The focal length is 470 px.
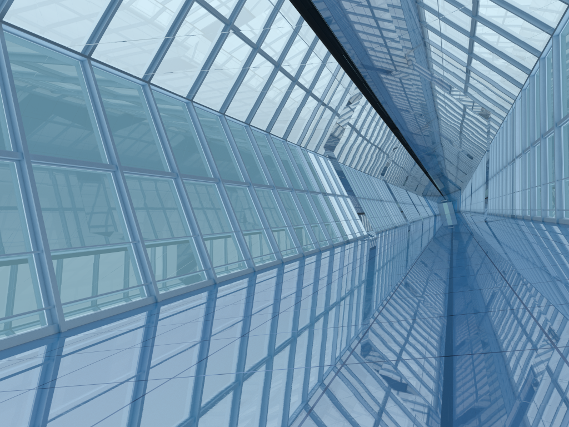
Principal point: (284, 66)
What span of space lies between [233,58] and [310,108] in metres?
4.91

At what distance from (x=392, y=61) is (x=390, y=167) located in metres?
23.7

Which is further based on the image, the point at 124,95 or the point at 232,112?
the point at 124,95

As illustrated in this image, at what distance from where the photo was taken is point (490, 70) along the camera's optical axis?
13299 mm

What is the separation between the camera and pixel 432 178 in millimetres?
44869

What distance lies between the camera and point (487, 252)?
6.88 metres

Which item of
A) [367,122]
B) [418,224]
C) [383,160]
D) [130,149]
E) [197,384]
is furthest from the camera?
[130,149]

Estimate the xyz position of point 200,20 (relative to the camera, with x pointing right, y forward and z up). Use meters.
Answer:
(-1.26, 7.05, 0.70)

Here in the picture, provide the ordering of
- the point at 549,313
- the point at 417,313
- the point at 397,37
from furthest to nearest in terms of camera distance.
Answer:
the point at 397,37, the point at 417,313, the point at 549,313

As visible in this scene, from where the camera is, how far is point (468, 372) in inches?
79.5

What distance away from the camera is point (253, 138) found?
16.2 meters

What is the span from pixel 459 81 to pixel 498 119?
803cm

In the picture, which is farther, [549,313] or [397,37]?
[397,37]

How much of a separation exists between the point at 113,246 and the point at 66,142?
471 inches

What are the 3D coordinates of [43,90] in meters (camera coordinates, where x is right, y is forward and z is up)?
(-24.84, 48.41, -2.48)

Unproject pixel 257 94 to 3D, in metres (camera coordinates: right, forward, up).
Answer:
(-0.67, 11.78, -0.70)

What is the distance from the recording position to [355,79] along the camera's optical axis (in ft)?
34.5

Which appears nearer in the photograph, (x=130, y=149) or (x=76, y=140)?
(x=130, y=149)

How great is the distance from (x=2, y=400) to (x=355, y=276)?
15.4 feet

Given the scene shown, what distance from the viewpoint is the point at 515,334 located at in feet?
8.07

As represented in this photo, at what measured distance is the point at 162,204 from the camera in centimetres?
3731

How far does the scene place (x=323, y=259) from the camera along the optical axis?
37.4ft

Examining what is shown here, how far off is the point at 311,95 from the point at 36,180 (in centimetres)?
4273
